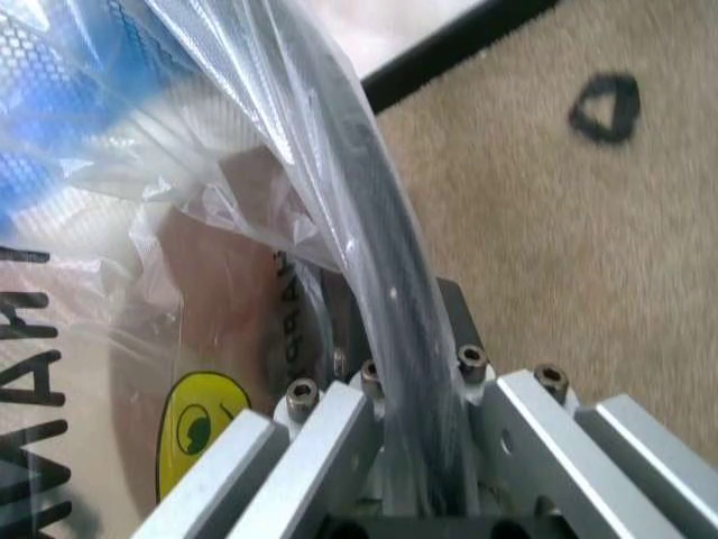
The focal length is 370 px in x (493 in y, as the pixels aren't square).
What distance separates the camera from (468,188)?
1.422ft

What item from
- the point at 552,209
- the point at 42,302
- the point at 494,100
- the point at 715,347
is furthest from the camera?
the point at 494,100

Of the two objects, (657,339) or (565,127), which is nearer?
(657,339)

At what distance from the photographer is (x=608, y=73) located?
38.5 cm

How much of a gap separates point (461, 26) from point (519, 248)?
22.5 centimetres

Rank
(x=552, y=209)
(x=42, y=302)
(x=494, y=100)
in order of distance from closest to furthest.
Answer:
1. (x=42, y=302)
2. (x=552, y=209)
3. (x=494, y=100)

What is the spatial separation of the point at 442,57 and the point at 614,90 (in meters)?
0.199

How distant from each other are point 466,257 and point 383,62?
230 mm

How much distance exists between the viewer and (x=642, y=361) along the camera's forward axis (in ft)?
0.998

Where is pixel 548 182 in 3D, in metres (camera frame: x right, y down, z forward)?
(0.207, -0.072, 0.388)

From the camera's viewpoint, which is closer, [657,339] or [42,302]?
[42,302]

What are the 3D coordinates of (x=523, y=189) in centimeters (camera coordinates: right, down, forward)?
(18.6, -6.9, 40.0)

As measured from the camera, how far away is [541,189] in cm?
39.0

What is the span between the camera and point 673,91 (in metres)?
0.349

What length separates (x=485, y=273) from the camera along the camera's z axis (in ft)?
1.297

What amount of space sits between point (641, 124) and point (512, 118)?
12.4 centimetres

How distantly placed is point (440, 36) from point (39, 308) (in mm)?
455

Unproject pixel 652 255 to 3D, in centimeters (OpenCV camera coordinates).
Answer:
(26.6, -1.2, 32.2)

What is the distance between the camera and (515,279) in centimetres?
37.8

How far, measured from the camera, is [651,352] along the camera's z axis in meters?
0.303

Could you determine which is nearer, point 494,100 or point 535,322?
point 535,322

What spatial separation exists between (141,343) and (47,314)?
4.3cm

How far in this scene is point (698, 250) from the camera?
30.5 cm
